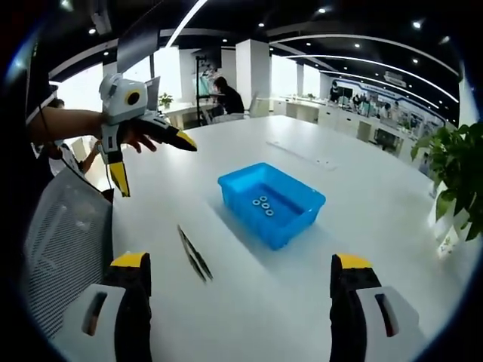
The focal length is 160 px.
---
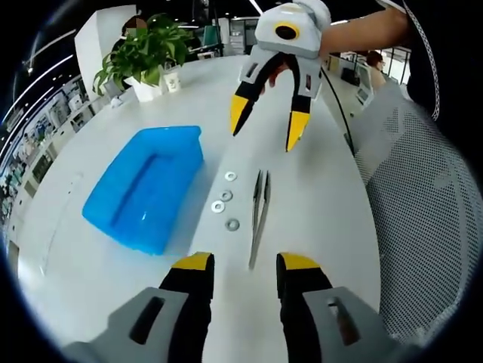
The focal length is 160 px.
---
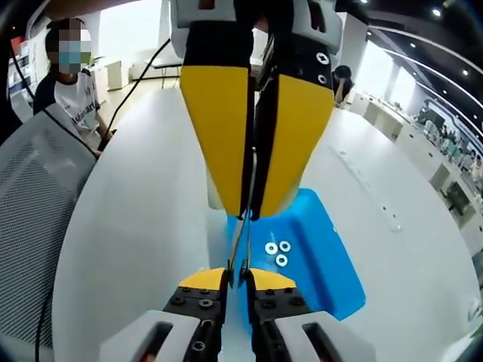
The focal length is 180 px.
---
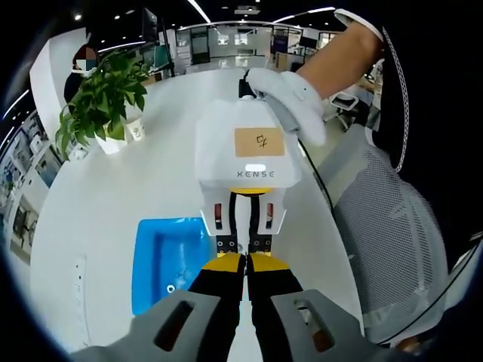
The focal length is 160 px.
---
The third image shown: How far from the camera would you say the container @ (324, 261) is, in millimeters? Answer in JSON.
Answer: {"estimate_mm": 193}
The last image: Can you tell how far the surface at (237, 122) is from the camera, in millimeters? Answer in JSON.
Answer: {"estimate_mm": 80}
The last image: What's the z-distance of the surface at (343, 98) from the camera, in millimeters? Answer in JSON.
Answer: {"estimate_mm": 1527}
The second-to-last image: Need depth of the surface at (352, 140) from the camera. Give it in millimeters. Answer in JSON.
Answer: {"estimate_mm": 558}
